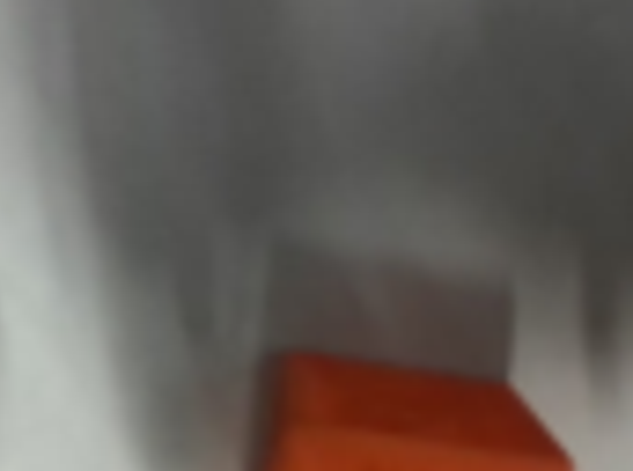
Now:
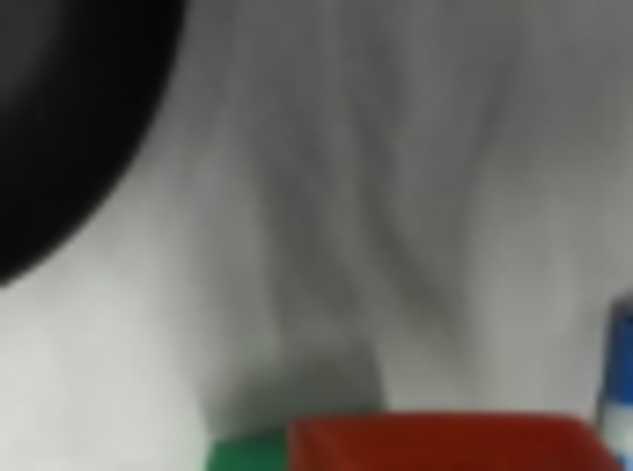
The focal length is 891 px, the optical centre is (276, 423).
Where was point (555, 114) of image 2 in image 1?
hidden
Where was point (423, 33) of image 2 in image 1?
[213, 371]
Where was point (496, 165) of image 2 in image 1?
out of view
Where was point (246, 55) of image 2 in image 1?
[15, 396]
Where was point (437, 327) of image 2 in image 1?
out of view
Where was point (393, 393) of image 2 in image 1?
out of view
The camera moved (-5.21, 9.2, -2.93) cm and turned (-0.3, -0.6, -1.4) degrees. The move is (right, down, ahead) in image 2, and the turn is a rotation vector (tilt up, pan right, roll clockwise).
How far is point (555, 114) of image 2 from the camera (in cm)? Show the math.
Same point in image 1: hidden, so can't triangulate
Depth by eye: about 24.7 cm
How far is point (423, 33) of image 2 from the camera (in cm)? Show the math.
Same point in image 1: (213, 371)
Lens distortion: small
Corrected for the turn = (213, 371) rotated by (0.3, 0.6, 1.4) degrees = (224, 365)
Parallax in y = 365 - 33 = 332 px
Pixels from centre = 365 - 423 = -58 px
Depth = (focal length * move down - pixels from centre * move ahead) / parallax = (891 * 9.2 - (-58) * (-2.93)) / 332 = (8197.2 - 169.94) / 332 = 8027.26 / 332 = 24.2 cm
